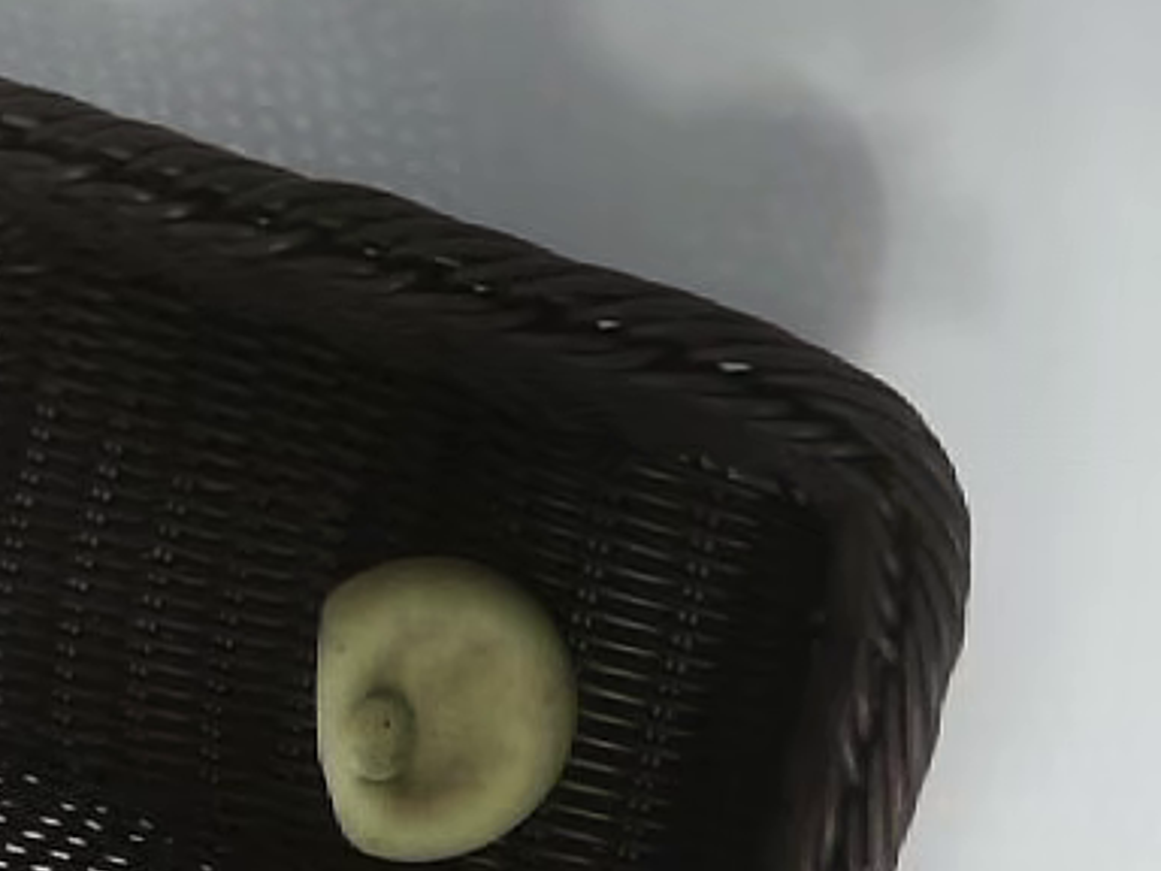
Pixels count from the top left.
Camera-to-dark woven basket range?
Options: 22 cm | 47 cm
22 cm
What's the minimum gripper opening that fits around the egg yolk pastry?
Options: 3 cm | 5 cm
5 cm
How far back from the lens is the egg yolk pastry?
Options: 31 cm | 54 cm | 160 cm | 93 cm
31 cm
